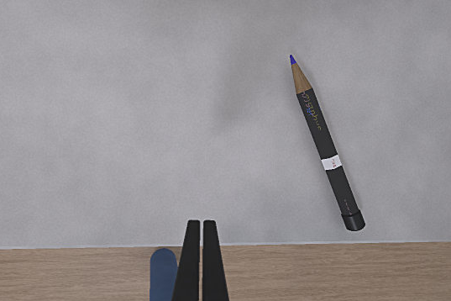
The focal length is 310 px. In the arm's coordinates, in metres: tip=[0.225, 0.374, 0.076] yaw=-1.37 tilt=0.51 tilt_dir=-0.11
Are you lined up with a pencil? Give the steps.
Pencil: at (327, 150)
Where the gripper would land: (186, 208)
Offset right in the image: about 0.071 m
Offset up in the image: about 0.031 m
Image right, in the arm's axes = (cos(yaw), sin(yaw)) = (cos(-1.37), sin(-1.37)) = (0.199, -0.980)
Image up, in the arm's axes = (-sin(yaw), cos(yaw)) = (0.980, 0.199)
Move = offset right * image right + offset up * image up = 0.071 * (0.199, -0.980) + 0.031 * (0.980, 0.199) = (0.045, -0.063) m
New position = tip + move = (0.225, 0.374) + (0.045, -0.063) = (0.270, 0.311) m
Length of the move = sqrt(0.045^2 + (-0.063)^2) = 0.077 m
Lined up (within 0.02 m)? 0.077 >= 0.02, so no
